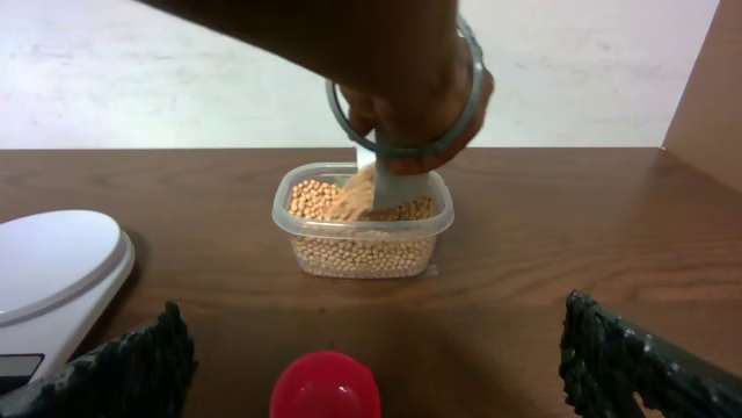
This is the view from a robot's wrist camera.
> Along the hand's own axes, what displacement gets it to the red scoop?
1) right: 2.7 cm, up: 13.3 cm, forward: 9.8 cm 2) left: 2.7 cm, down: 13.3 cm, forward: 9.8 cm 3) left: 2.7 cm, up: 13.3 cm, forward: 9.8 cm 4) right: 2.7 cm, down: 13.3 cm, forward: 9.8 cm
2) left: 2.7 cm, down: 13.3 cm, forward: 9.8 cm
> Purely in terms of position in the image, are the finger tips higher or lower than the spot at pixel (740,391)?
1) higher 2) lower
1) higher
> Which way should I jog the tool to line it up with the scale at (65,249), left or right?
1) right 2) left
2) left
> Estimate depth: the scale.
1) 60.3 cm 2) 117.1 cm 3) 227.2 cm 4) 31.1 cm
4) 31.1 cm
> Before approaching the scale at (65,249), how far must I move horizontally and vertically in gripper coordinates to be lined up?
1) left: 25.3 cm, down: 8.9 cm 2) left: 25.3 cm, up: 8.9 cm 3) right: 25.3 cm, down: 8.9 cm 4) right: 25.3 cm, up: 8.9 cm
1) left: 25.3 cm, down: 8.9 cm
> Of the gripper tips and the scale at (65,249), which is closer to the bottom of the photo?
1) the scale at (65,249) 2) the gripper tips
2) the gripper tips
